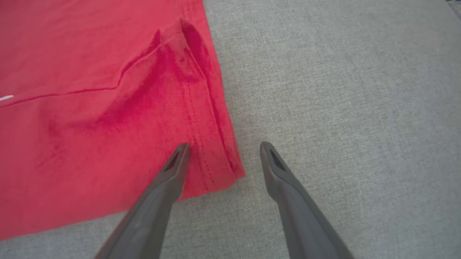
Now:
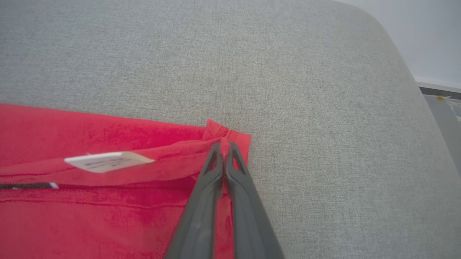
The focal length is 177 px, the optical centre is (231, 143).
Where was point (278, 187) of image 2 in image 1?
[298, 135]
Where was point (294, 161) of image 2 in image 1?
[310, 100]
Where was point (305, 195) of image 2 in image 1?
[332, 136]
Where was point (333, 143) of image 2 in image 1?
[352, 68]
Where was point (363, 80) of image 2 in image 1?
out of view
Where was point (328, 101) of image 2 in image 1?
[334, 19]
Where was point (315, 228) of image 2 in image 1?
[352, 169]
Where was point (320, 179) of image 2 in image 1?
[345, 114]
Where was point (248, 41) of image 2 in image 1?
out of view
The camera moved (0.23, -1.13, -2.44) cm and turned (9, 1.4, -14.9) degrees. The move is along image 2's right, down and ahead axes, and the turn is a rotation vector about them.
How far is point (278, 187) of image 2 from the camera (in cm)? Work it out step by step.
Same point in image 1: (298, 135)
Lens distortion: small
Without the rotation = (298, 135) rotated by (-9, -1.4, 14.9) degrees = (290, 180)
Parallax in x = 290 - 278 = 12 px
Pixels from centre = 290 - 231 = 59 px
Depth = (focal length * move right - pixels from centre * move ahead) / parallax = (177 * 0.23 - 59 * (-2.44)) / 12 = (40.71 - (-143.96)) / 12 = 184.67 / 12 = 15.4 cm
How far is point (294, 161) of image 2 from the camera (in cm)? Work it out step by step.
Same point in image 1: (310, 100)
Lens distortion: small
Without the rotation = (310, 100) rotated by (-9, -1.4, 14.9) degrees = (308, 149)
Parallax in x = 308 - 294 = 14 px
Pixels from centre = 308 - 231 = 77 px
Depth = (focal length * move right - pixels from centre * move ahead) / parallax = (177 * 0.23 - 77 * (-2.44)) / 14 = (40.71 - (-187.88)) / 14 = 228.59 / 14 = 16.3 cm
